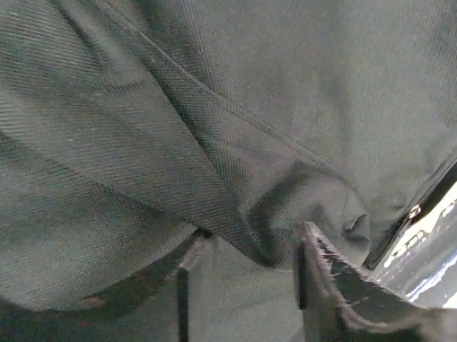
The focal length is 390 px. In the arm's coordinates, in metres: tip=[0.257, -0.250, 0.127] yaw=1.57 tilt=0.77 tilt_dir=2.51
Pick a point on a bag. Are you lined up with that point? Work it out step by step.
Bag: at (156, 95)
Going straight down, the gripper lands at: (238, 215)
Error right in the picture ≈ -0.030 m
Error up in the picture ≈ 0.051 m
Picture right, in the arm's axes = (cos(yaw), sin(yaw)) = (cos(1.57), sin(1.57)) = (0.001, 1.000)
Picture up, in the arm's axes = (-sin(yaw), cos(yaw)) = (-1.000, 0.001)
Move = error right · picture right + error up · picture up = -0.030 · (0.001, 1.000) + 0.051 · (-1.000, 0.001) = (-0.051, -0.030) m
Goal = tip + move = (0.257, -0.250) + (-0.051, -0.030) = (0.206, -0.280) m
Length of the move = √((-0.051)² + (-0.030)²) = 0.059 m
Lined up (within 0.02 m)? 0.059 ≥ 0.02, so no
